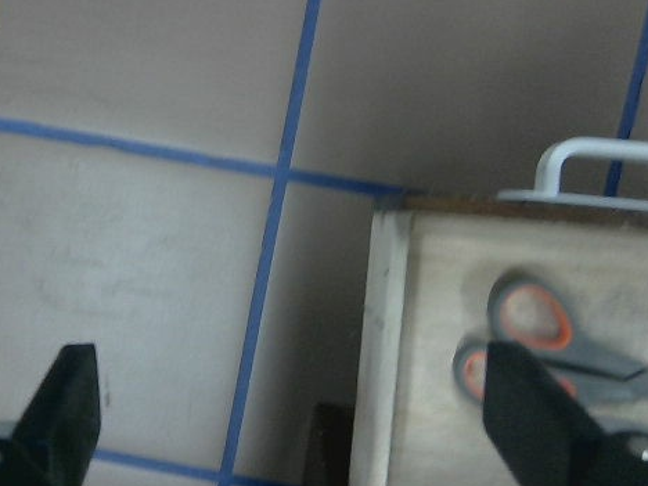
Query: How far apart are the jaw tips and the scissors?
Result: 0.260 metres
